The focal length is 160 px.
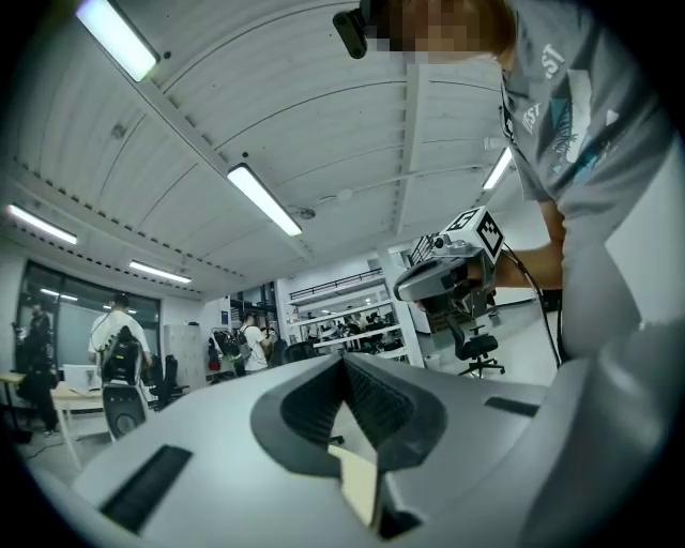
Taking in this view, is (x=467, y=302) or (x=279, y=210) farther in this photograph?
(x=279, y=210)

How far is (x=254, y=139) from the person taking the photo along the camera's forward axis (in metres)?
1.18

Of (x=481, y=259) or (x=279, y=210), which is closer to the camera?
(x=481, y=259)

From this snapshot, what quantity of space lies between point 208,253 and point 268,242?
118.2cm

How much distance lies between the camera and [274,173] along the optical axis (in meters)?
1.64

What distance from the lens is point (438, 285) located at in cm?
23.4

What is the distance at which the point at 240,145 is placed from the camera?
116.7 centimetres

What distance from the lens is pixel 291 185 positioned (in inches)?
74.26

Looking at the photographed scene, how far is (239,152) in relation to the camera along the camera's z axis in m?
1.23

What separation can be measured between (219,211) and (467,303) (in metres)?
2.61

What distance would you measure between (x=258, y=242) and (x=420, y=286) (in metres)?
3.11

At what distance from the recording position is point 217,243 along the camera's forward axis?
237.7cm

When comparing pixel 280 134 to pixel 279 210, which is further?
pixel 279 210

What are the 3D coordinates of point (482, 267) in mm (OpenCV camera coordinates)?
(241, -12, 225)

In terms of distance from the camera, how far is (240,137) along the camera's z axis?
1.10m

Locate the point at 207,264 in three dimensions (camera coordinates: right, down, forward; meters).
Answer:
(-2.810, -0.193, 2.802)

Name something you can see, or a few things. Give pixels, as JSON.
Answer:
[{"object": "grey shirt", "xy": [599, 214]}]

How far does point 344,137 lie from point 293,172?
712 mm
